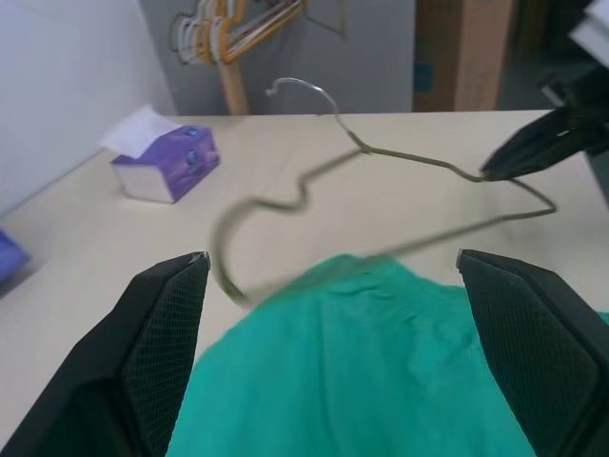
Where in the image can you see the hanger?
(420, 160)

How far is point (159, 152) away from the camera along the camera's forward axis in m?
0.479

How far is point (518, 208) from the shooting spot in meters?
0.384

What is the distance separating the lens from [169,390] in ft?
0.241

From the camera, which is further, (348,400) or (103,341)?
(348,400)

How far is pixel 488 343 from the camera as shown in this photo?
0.289 feet

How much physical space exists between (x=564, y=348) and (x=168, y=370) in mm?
72

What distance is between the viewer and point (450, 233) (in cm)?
36.8

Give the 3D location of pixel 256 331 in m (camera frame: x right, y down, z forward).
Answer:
(-0.037, 0.078, 0.288)

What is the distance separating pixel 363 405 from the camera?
23.6 centimetres

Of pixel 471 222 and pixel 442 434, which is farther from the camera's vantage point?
pixel 471 222

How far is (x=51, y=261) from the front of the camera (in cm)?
42.5

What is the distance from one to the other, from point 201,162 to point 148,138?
0.241 ft

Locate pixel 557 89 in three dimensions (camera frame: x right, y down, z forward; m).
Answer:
(0.173, -0.097, 0.255)

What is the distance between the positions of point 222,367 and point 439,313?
6.47 inches

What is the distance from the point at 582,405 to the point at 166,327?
0.074m

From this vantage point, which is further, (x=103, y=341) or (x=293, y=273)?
(x=293, y=273)

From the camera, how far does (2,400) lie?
0.943ft
